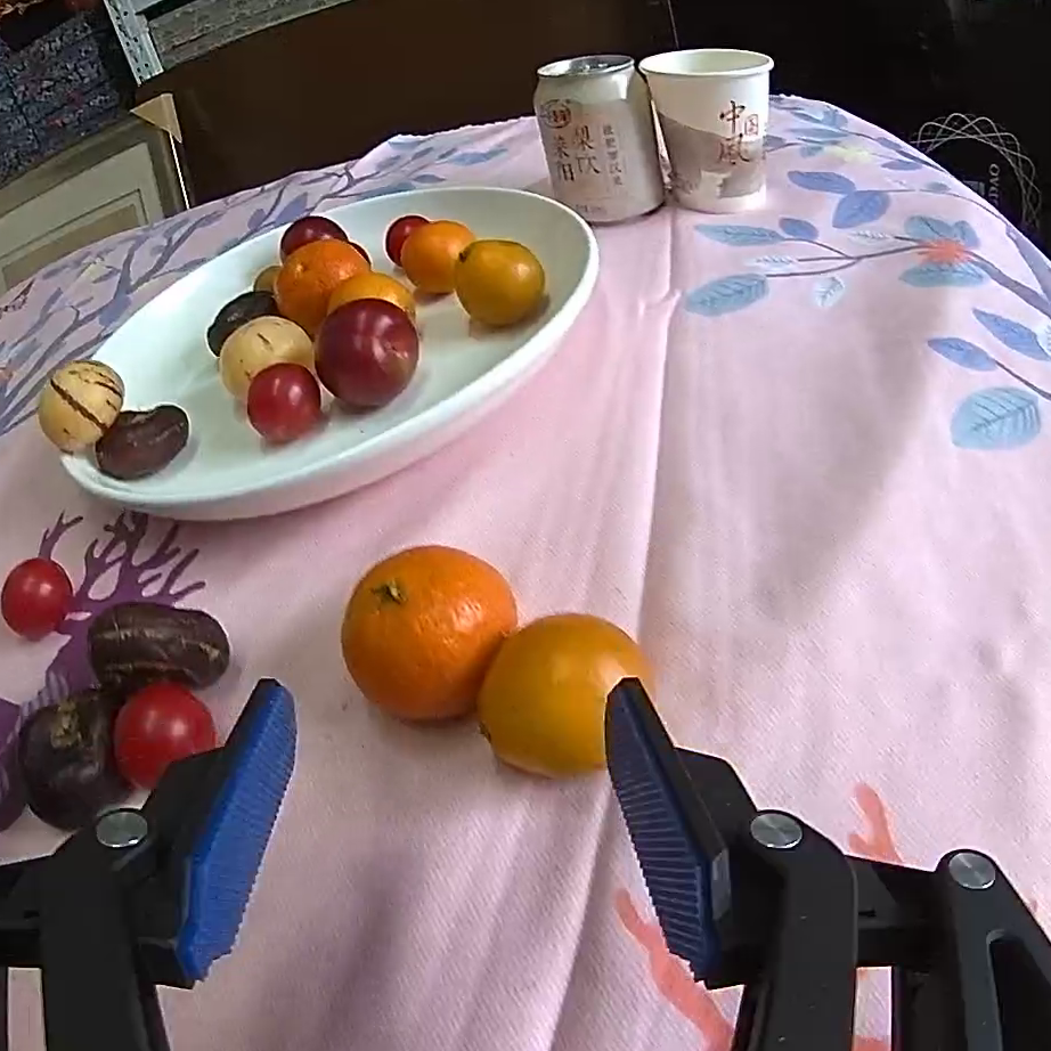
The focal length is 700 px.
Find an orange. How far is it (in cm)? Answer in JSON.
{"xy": [432, 612], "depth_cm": 16.1}
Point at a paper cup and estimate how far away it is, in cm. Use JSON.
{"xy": [710, 97], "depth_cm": 28.7}
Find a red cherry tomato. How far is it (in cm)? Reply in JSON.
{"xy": [160, 725], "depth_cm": 17.0}
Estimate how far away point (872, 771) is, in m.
0.134
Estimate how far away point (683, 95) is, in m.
0.293
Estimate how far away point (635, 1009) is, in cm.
11.4
